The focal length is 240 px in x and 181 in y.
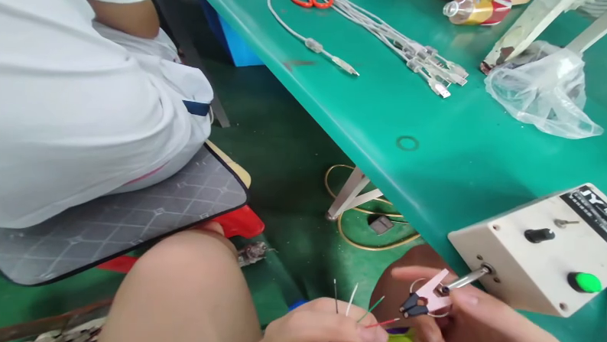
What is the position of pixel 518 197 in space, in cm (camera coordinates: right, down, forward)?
(25.7, 4.2, 23.3)

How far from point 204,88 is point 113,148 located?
0.667ft

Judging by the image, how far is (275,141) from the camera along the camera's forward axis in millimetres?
1258

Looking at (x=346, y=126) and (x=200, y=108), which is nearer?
(x=346, y=126)

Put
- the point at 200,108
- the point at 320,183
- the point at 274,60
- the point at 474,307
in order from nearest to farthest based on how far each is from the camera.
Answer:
the point at 474,307 → the point at 274,60 → the point at 200,108 → the point at 320,183

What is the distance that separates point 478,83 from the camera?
0.39m

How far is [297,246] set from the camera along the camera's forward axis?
3.177 ft

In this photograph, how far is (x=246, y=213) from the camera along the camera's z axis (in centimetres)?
89.8

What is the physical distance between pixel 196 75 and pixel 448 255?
0.53 metres

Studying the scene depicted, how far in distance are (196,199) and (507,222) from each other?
50.4cm

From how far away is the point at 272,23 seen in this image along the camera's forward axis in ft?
1.38

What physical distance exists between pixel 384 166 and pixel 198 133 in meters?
0.38

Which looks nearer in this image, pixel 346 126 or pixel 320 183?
pixel 346 126

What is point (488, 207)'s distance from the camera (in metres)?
0.23

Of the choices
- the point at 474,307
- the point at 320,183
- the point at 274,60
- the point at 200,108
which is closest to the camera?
the point at 474,307

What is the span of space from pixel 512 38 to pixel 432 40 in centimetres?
24.6

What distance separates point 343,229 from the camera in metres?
0.99

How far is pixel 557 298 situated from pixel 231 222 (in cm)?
81.8

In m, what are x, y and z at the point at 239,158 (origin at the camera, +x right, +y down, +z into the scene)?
(-0.297, -0.079, 1.306)

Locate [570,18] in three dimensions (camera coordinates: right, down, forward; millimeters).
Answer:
(865, -666, 633)

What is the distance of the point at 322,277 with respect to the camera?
88.7 cm

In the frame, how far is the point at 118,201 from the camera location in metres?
0.51
